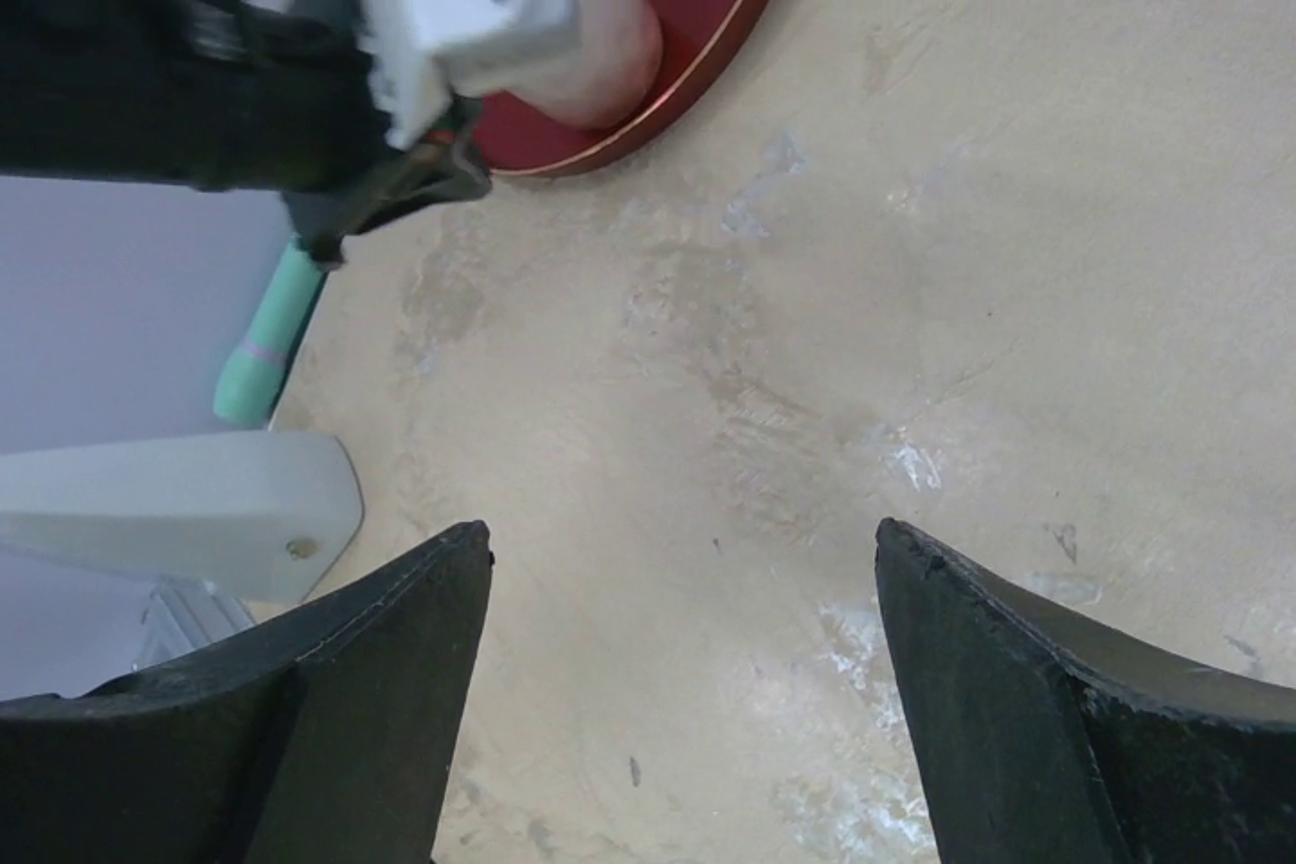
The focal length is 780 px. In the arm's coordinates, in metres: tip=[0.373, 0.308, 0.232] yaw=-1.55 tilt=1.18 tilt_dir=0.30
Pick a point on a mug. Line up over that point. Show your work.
Mug: pixel (611, 51)
Going straight down, the gripper lands at: (965, 625)
Error right in the image ~ -0.135 m
Error up in the image ~ 0.298 m
Image right, in the arm's axes = (cos(yaw), sin(yaw)) = (cos(-1.55), sin(-1.55)) = (0.021, -1.000)
Image up, in the arm's axes = (-sin(yaw), cos(yaw)) = (1.000, 0.021)
Move = error right * image right + error up * image up = -0.135 * (0.021, -1.000) + 0.298 * (1.000, 0.021) = (0.295, 0.141) m
Target = tip + move = (0.373, 0.308) + (0.295, 0.141) = (0.668, 0.449) m
Distance to move = sqrt(0.295**2 + 0.141**2) = 0.327 m
Lined up before the move (within 0.02 m)? 0.327 >= 0.02, so no
